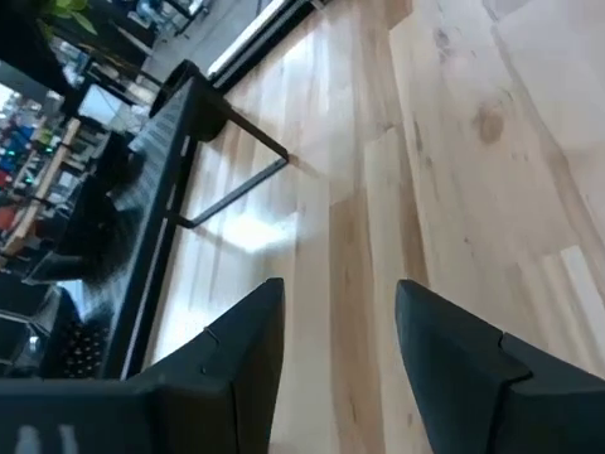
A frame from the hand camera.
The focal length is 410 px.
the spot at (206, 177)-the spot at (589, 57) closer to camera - the spot at (589, 57)
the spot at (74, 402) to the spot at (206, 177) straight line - 25.1in
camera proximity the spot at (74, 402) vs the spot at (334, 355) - the spot at (74, 402)
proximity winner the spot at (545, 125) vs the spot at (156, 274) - the spot at (545, 125)
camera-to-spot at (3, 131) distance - 133.0in
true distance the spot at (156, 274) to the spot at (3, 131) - 145.2in
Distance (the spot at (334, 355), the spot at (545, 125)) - 8.3in
